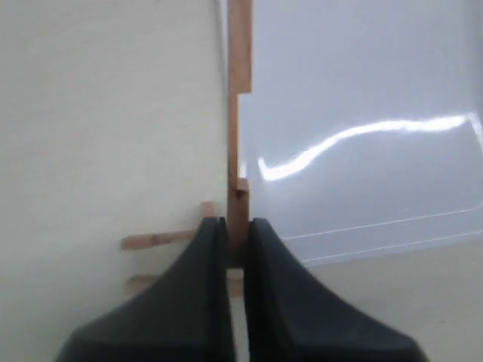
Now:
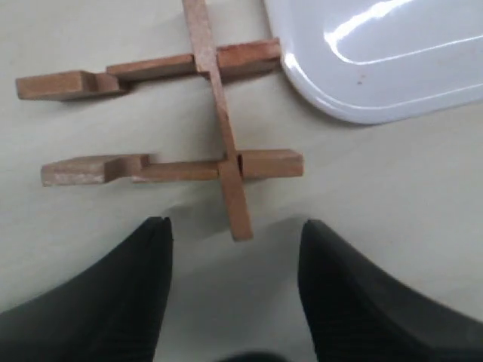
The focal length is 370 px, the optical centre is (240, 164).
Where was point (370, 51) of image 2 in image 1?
[301, 227]
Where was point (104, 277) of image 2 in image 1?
on the gripper
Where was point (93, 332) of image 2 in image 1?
on the gripper
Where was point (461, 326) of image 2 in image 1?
on the gripper
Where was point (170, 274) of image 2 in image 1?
on the gripper
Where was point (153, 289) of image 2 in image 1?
on the gripper
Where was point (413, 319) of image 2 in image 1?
on the gripper
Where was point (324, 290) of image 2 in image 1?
on the gripper
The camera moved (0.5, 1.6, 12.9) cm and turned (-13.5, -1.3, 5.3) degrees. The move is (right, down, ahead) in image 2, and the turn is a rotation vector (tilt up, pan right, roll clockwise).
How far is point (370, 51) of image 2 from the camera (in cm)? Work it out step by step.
Same point in image 1: (301, 227)
Lens distortion: small
Without the rotation = (301, 227) rotated by (13.5, 1.3, -5.3) degrees = (311, 133)
Disparity in y = 133 − 51 = 82 px
Pixels from centre = 133 − 164 = -31 px
Depth = (focal length × move down − pixels from centre × move ahead) / disparity = (370 × 1.6 − (-31) × 12.9) / 82 = (592 − (-399.9)) / 82 = 991.9 / 82 = 12.1 cm
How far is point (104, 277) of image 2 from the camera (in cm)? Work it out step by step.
Same point in image 1: it moves with the camera, so can't triangulate
Estimated depth ≈ 7.9 cm
